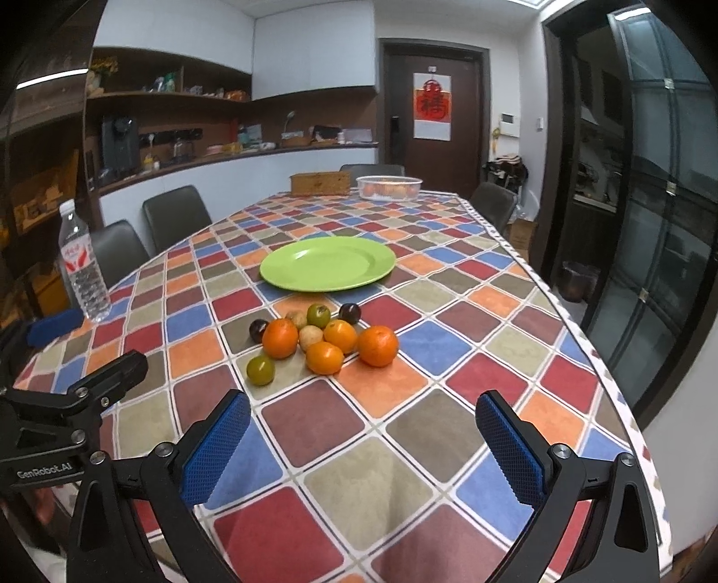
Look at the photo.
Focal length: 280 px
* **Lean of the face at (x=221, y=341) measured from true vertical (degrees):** 90
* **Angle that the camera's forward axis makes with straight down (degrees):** 61
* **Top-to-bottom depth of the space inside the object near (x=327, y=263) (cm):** 1.5
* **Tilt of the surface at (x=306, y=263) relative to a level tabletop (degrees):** 4
